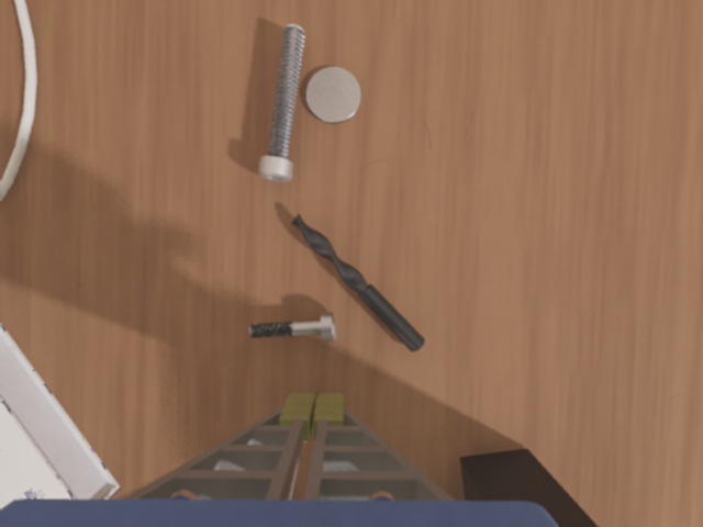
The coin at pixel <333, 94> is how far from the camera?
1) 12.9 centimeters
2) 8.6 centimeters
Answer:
1
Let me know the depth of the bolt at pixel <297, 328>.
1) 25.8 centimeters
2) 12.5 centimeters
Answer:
2
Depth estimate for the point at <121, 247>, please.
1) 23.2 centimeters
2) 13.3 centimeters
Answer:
2
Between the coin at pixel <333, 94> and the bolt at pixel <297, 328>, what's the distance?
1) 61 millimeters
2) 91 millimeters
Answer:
2
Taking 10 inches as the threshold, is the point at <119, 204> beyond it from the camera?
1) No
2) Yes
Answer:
1
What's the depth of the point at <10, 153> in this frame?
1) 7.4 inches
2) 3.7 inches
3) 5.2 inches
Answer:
3
